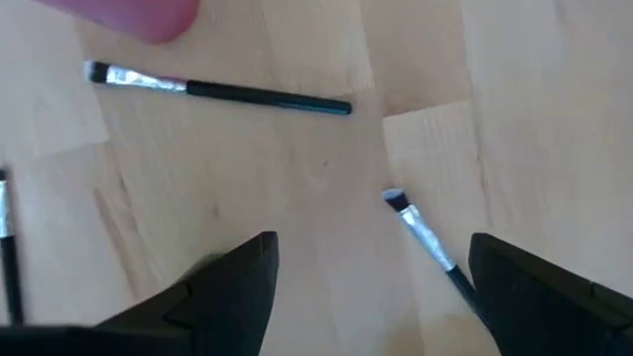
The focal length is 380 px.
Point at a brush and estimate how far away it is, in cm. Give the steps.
Position in the image: (102, 73)
Opposite edges: (85, 70), (351, 108)
Size in the image = √((351 - 85)² + (108 - 70)²) = 269 px
Real size ≈ 13.6 cm
Depth = focal length × real size / size in the image = 380 × 13.6 / 269 = 19.2 cm
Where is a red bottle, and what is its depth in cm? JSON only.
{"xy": [145, 5], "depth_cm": 14.8}
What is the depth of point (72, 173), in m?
0.203
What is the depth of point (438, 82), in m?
0.190
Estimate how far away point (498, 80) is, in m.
0.189
